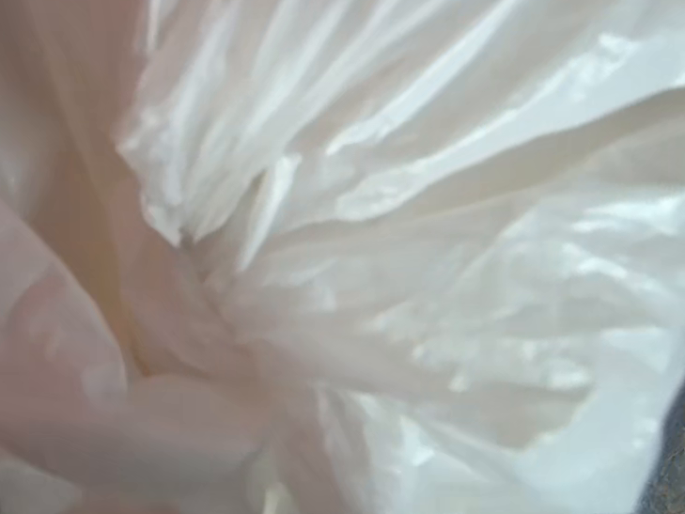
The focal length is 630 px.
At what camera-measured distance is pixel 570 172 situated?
8.1cm

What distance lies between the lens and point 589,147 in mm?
81

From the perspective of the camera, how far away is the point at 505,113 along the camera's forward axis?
75mm

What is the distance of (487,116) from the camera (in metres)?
0.075

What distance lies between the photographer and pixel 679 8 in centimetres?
7.5
